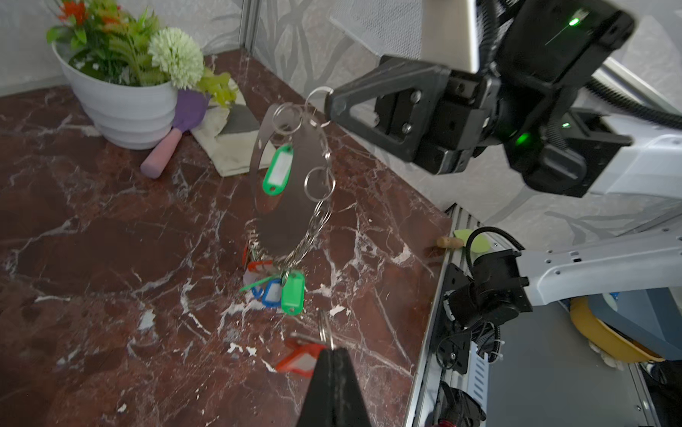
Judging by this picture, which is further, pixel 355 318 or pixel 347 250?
pixel 347 250

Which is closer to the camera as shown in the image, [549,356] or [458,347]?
[458,347]

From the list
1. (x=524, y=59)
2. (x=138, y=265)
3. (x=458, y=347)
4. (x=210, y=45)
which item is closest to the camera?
(x=524, y=59)

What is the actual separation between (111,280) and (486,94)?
1.353 feet

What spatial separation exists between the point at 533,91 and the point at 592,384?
0.659m

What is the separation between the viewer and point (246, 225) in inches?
16.04

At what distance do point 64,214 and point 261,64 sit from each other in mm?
550

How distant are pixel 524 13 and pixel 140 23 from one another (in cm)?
41.2

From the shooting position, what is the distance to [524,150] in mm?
241

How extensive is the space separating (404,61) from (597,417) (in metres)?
0.728

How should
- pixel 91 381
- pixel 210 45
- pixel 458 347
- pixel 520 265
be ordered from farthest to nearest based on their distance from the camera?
pixel 210 45, pixel 458 347, pixel 520 265, pixel 91 381

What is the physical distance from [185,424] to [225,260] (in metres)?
0.176

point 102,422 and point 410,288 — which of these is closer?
point 102,422

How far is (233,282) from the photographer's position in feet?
1.149

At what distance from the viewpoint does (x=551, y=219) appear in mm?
641

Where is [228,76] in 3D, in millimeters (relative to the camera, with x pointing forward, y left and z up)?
(400, 178, 200)

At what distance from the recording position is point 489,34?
0.610 ft

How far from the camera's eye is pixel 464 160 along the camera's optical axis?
197 millimetres

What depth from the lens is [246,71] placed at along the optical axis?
0.641 metres

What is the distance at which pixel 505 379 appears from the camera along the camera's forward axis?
0.460 m

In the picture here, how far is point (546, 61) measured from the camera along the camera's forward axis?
0.206 meters

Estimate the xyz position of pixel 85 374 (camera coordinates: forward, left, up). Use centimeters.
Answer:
(24.3, 25.2, -14.9)

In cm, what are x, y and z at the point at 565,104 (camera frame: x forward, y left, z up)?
(22.2, -18.9, 8.5)
